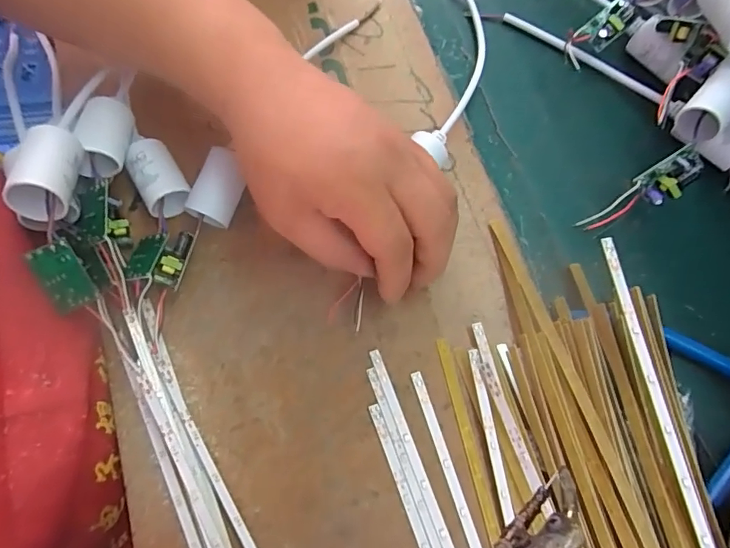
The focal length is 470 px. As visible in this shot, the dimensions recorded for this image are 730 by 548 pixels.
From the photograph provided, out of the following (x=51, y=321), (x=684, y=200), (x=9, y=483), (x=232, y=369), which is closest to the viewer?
(x=9, y=483)

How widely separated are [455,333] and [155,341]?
0.584 feet

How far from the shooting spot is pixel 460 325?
28.3 centimetres

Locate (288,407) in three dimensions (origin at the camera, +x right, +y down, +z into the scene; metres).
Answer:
(-0.044, 0.077, 0.270)

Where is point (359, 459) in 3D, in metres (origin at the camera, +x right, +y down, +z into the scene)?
(-0.003, 0.104, 0.263)

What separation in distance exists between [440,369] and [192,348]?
0.15 metres

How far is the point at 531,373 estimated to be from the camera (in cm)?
26.5

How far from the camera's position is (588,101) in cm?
33.3

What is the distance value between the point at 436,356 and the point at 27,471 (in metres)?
0.21

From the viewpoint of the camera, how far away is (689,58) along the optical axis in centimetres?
30.0

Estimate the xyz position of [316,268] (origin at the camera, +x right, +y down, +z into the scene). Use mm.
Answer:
(-31, -3, 293)

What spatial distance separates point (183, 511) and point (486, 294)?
210 millimetres

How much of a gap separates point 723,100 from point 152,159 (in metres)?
0.34

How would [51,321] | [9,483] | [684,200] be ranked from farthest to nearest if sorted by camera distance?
[684,200], [51,321], [9,483]

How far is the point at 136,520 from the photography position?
0.25 metres

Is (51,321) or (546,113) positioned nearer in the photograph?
(51,321)

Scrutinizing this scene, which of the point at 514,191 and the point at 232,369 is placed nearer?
the point at 232,369

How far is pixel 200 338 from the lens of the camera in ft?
0.93

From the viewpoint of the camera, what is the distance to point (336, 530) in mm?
253

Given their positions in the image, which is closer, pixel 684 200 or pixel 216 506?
pixel 216 506

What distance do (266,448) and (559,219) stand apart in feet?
0.75

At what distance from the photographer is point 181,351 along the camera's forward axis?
281 millimetres

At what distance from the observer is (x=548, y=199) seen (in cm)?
31.1
